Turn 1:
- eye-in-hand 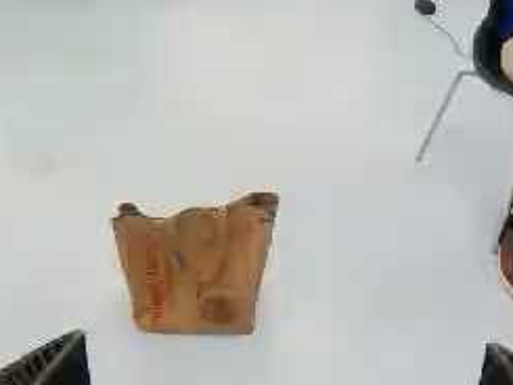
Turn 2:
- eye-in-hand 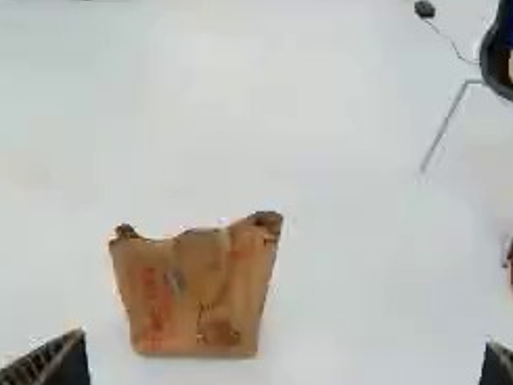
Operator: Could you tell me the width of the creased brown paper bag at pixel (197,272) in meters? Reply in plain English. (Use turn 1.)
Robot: The physical width of the creased brown paper bag at pixel (197,272) comes out to 0.305m.
